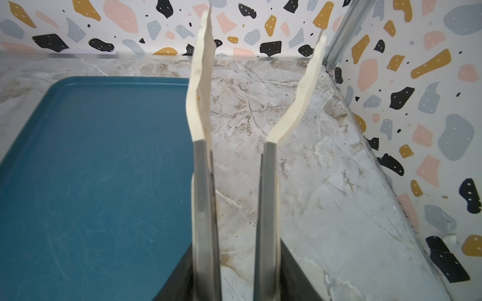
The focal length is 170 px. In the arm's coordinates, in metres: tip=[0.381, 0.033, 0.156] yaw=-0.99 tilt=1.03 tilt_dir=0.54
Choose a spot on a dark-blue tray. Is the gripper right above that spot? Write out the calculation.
Dark-blue tray: at (96, 167)
Going straight down, the gripper lands at: (228, 255)
Offset right in the picture ≈ -0.192 m
Offset up in the picture ≈ 0.101 m
Picture right, in the arm's axes = (cos(yaw), sin(yaw)) = (cos(-0.99), sin(-0.99)) = (0.549, -0.836)
Picture up, in the arm's axes = (-sin(yaw), cos(yaw)) = (0.836, 0.549)
Move = offset right × picture right + offset up × picture up = -0.192 × (0.549, -0.836) + 0.101 × (0.836, 0.549) = (-0.021, 0.216) m
New position = tip + move = (0.381, 0.033) + (-0.021, 0.216) = (0.360, 0.249) m
Distance to move = √((-0.021)² + 0.216²) = 0.217 m
Lined up (within 0.02 m)? 0.217 ≥ 0.02, so no
